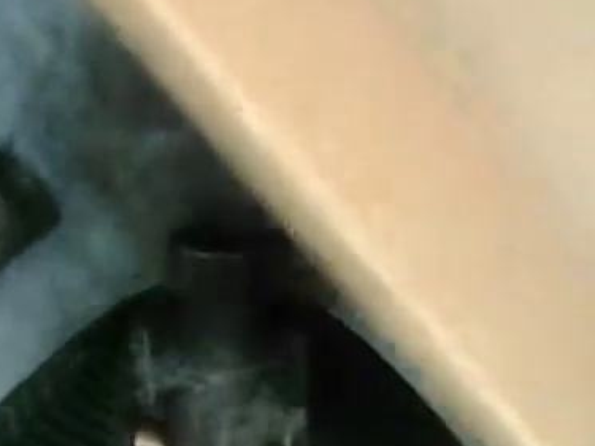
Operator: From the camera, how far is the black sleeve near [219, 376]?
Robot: It's about 0.106 metres away.
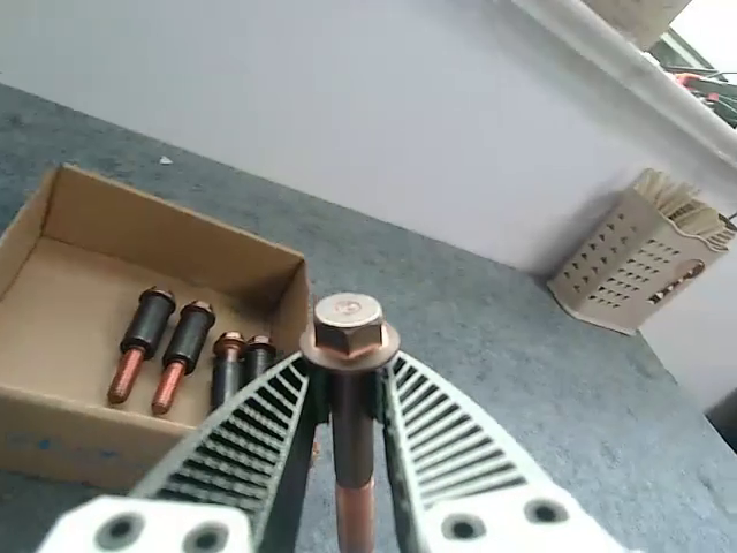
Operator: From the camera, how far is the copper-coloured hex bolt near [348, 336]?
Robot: It's about 0.107 metres away.
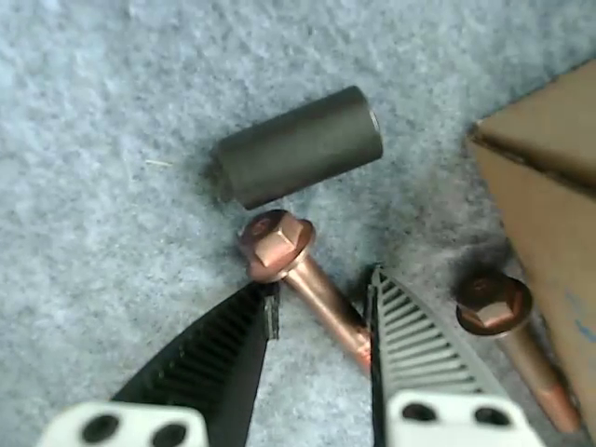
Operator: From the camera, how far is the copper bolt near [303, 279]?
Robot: It's about 0.111 metres away.
